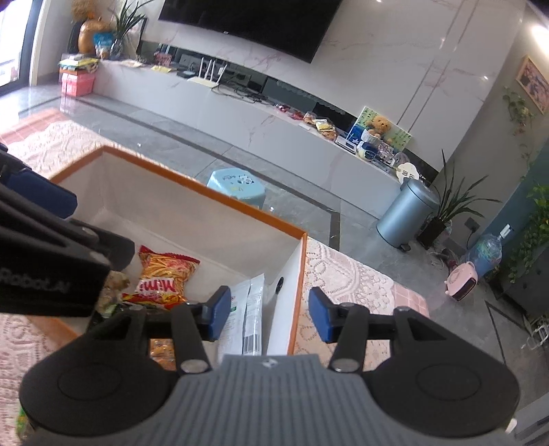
From this vantage point, how far off is the spot at x=194, y=146? Report lengths in centimeters.
146cm.

Between the white pouch at pixel x=249, y=319 and the spot at x=116, y=100, how far is it? Report lengths in centimeters.
211cm.

Pick the nearer of the white pouch at pixel x=249, y=319 and the spot at x=202, y=171.
The white pouch at pixel x=249, y=319.

What distance separates the spot at x=400, y=247 from the camera? Report lengths in centimeters.
153cm.

